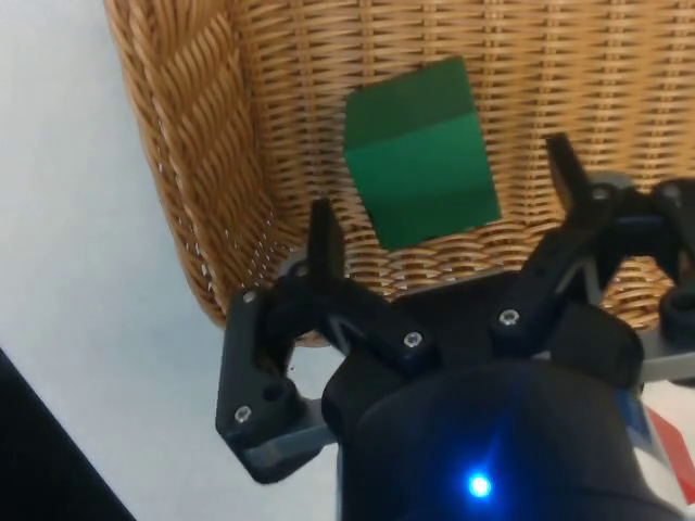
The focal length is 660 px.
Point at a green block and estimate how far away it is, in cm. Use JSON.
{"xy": [416, 157], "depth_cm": 24.8}
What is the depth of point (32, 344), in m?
0.419
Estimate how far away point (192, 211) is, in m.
0.266
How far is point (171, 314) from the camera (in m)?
0.397
